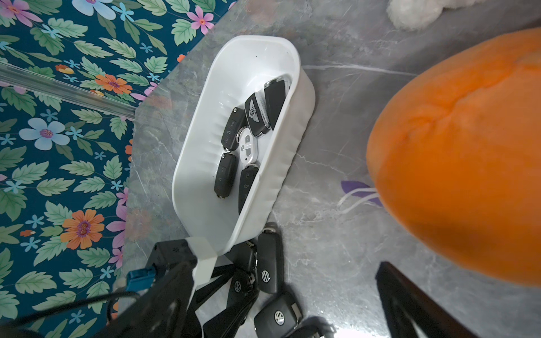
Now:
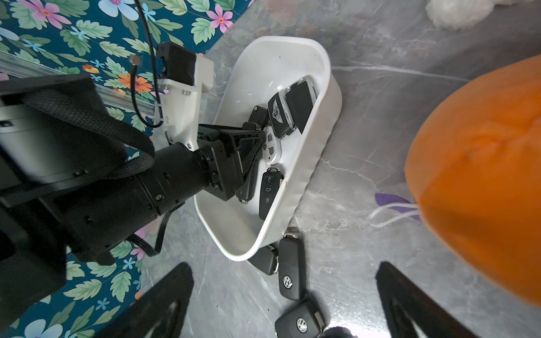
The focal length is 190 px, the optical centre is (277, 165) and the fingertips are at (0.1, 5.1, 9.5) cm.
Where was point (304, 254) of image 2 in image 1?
[282, 248]
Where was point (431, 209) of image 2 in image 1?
[384, 189]
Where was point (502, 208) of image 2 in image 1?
[436, 181]
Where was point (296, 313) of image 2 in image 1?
[274, 307]
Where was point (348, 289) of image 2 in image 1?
[323, 279]
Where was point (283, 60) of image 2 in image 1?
[259, 59]
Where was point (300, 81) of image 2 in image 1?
[277, 80]
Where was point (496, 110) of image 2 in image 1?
[429, 94]
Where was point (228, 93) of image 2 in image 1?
[206, 93]
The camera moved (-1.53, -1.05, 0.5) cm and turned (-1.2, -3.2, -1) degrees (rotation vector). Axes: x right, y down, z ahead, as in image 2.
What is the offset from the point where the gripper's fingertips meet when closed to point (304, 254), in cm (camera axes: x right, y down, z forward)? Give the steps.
Same point in image 1: (282, 248)
Lens distortion: small
Without the rotation = (282, 248) rotated by (1.2, 3.2, 1) degrees = (291, 244)
Parallax in x = 291 − 304 = -13 px
Pixels from centre = 291 − 277 = 14 px
Depth = (focal length × move right − pixels from centre × move ahead) ÷ parallax = (190 × (-1.53) − 14 × 0.5) ÷ (-13) = (-290.7 − 7) ÷ (-13) = -297.7 ÷ (-13) = 22.9 cm
Right of the camera ≈ 3.2 cm
Down from the camera ≈ 10.1 cm
From the fingertips = (right, down, depth) − fingertips = (3.2, 10.1, 22.9) − (0.1, 5.1, 9.5) = (3.1, 5.0, 13.4) cm
Between the fingers? no
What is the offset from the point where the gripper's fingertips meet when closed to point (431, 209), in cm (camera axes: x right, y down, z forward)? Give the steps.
Same point in image 1: (384, 189)
Lens distortion: small
Without the rotation = (384, 189) rotated by (1.2, 3.2, 1) degrees = (398, 188)
Parallax in x = 398 − 431 = -33 px
Pixels from centre = 398 − 277 = 121 px
Depth = (focal length × move right − pixels from centre × move ahead) ÷ parallax = (190 × (-1.53) − 121 × 0.5) ÷ (-33) = (-290.7 − 60.5) ÷ (-33) = -351.2 ÷ (-33) = 10.6 cm
Right of the camera ≈ 8.6 cm
Down from the camera ≈ 2.3 cm
From the fingertips = (right, down, depth) − fingertips = (8.6, 2.3, 10.6) − (0.1, 5.1, 9.5) = (8.5, -2.8, 1.1) cm
Between the fingers? no
